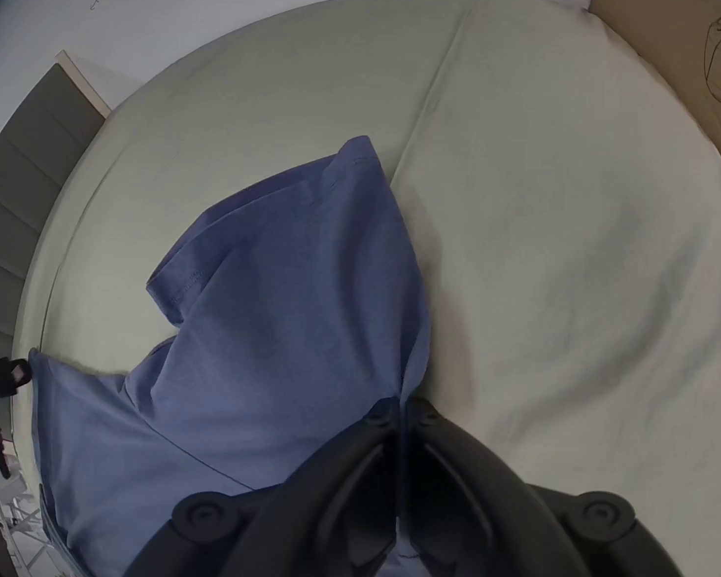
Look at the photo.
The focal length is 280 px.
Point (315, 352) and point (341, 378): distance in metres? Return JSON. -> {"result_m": 0.018}
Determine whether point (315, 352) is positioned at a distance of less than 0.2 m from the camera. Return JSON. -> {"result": true}
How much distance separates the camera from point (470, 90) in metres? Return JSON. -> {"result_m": 0.175}
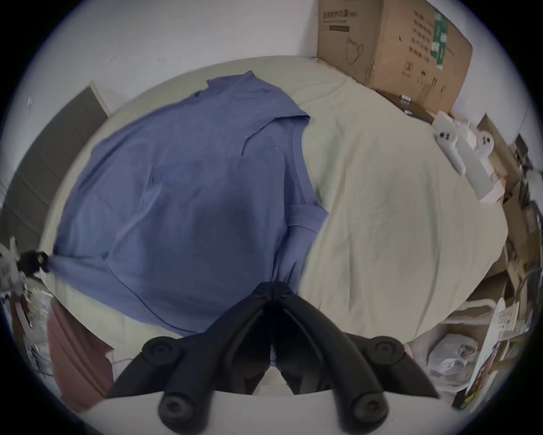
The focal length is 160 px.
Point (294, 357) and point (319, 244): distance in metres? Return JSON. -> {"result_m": 0.092}
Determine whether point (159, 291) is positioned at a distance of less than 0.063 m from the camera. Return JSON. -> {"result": false}
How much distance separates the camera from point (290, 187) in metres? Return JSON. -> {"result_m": 0.159}
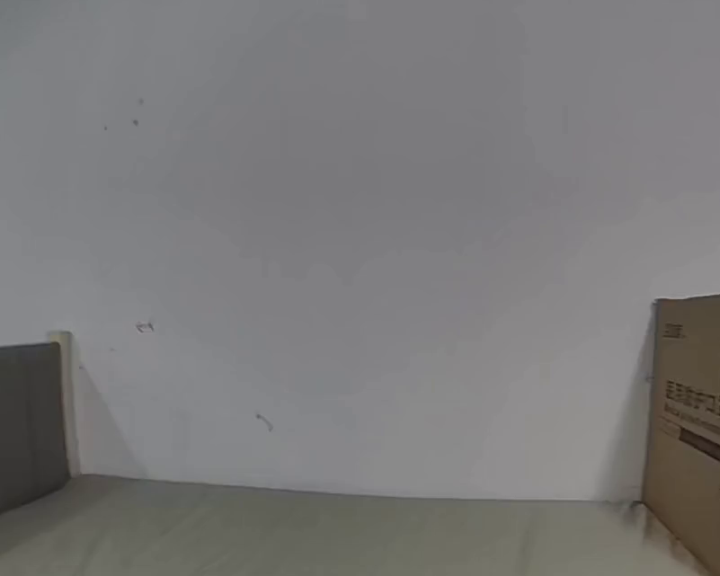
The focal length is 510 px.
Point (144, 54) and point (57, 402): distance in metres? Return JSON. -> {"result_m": 0.951}
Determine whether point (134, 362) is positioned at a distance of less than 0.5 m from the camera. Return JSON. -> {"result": false}
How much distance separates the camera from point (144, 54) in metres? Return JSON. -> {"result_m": 1.325}
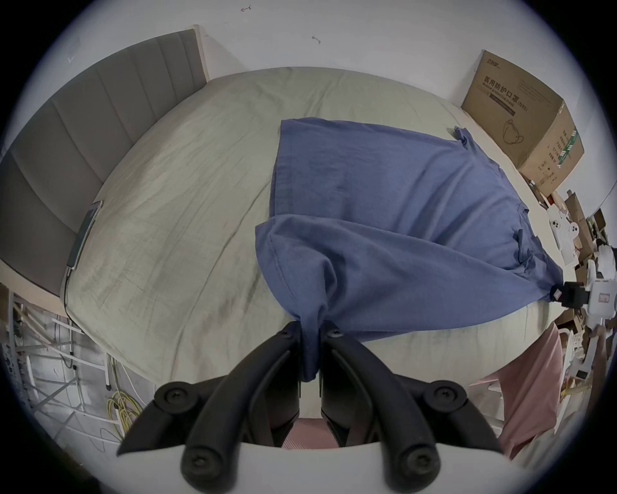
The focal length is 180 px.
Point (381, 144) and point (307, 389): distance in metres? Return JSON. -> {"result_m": 0.355}
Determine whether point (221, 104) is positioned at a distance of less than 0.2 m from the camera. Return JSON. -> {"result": false}
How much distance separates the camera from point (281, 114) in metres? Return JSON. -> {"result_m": 0.315}
